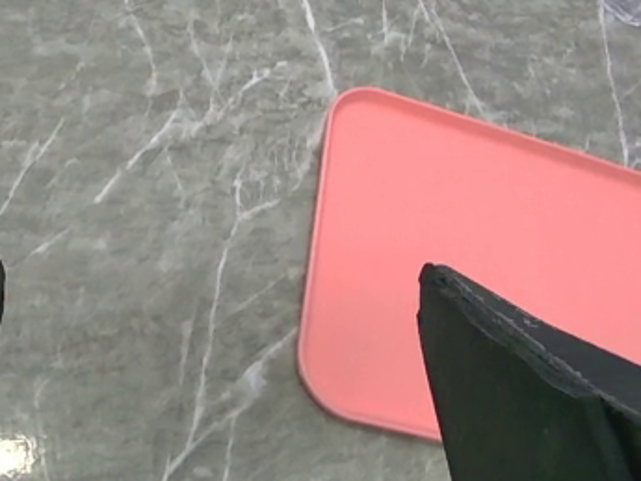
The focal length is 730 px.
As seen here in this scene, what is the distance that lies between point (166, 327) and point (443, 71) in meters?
0.285

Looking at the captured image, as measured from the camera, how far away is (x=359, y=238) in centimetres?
44.9

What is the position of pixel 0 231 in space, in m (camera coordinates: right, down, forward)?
(-0.171, -0.005, 0.373)

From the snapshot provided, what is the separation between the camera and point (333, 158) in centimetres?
46.7

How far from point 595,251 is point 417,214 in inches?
5.17

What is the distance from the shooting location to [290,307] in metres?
0.417

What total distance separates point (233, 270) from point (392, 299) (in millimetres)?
97

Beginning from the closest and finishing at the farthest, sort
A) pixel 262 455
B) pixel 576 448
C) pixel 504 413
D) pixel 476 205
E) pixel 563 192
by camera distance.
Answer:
pixel 576 448
pixel 504 413
pixel 262 455
pixel 476 205
pixel 563 192

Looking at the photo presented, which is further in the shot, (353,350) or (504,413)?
(353,350)

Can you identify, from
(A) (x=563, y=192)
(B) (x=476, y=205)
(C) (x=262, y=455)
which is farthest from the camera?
(A) (x=563, y=192)

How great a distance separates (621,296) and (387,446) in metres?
0.203

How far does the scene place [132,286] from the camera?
38.7 cm

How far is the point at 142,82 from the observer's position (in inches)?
17.37

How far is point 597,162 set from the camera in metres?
0.538

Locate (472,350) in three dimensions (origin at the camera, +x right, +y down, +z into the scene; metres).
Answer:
(0.024, 0.017, 0.120)

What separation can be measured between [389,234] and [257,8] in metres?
0.185

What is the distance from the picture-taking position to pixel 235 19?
19.26 inches

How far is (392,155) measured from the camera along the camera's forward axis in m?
0.485

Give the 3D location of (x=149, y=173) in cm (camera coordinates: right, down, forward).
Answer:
(-10.0, -3.9, 41.8)

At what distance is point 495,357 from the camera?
109mm

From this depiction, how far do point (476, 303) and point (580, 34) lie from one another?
0.553 meters

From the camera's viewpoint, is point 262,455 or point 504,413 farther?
point 262,455

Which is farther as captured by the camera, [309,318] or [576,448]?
[309,318]
